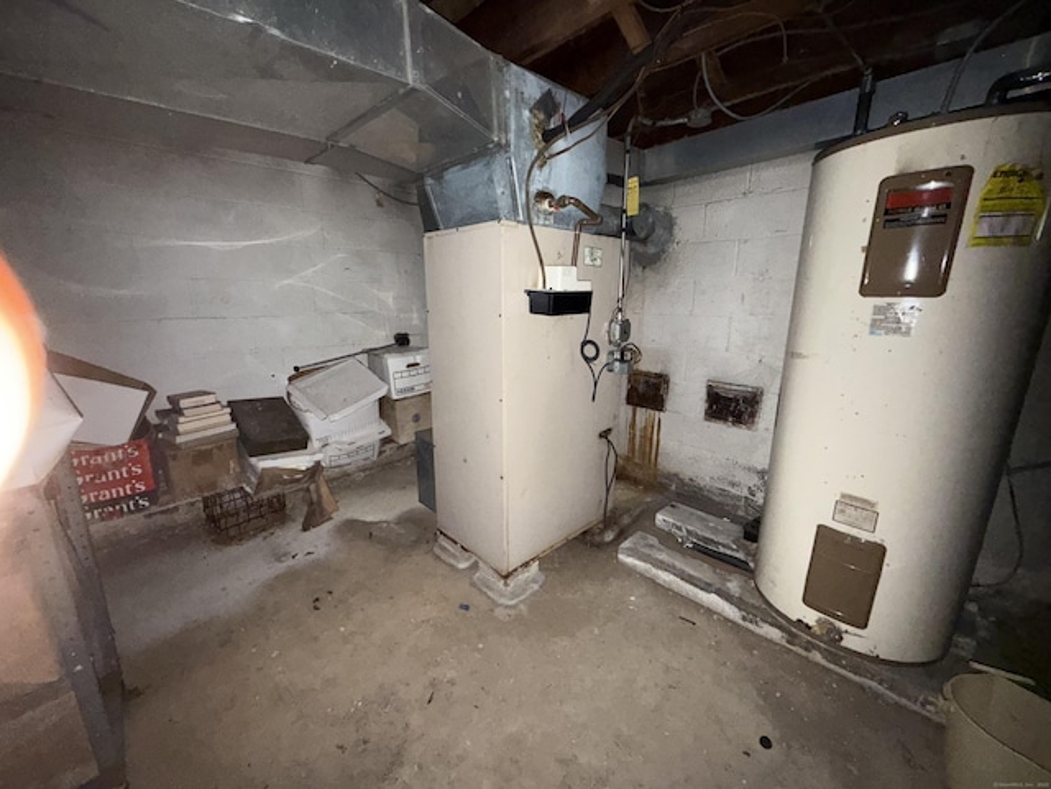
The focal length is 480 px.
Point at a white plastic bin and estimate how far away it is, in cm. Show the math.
Position in the image: (339, 401)
Endpoints: (293, 408), (386, 392)
Apparent size = √((386 - 293)² + (408 - 392)²) = 94 px
Actual size ≈ 51.0 cm
Distance from the camera = focal length · actual size / apparent size = 480 · 51.0 / 94 = 260.4 cm
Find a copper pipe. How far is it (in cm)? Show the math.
Position in the image: (583, 222)
Endpoints: (575, 198), (575, 267)
Apparent size = 267 - 198 = 69 px
Actual size ≈ 25.0 cm
Distance from the camera = focal length · actual size / apparent size = 480 · 25.0 / 69 = 173.9 cm
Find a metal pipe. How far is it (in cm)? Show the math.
Position in the image: (624, 221)
Endpoints: (619, 313), (629, 122)
Apparent size = √((629 - 619)² + (313 - 122)²) = 191 px
Actual size ≈ 77.4 cm
Distance from the camera = focal length · actual size / apparent size = 480 · 77.4 / 191 = 194.5 cm
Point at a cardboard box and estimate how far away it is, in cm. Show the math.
Position in the image: (102, 400)
Endpoints: (48, 352), (133, 428)
Apparent size = √((133 - 48)² + (428 - 352)²) = 114 px
Actual size ≈ 46.8 cm
Distance from the camera = focal length · actual size / apparent size = 480 · 46.8 / 114 = 197.1 cm
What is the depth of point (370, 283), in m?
2.88
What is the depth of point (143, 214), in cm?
214.9
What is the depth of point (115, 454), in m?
2.02
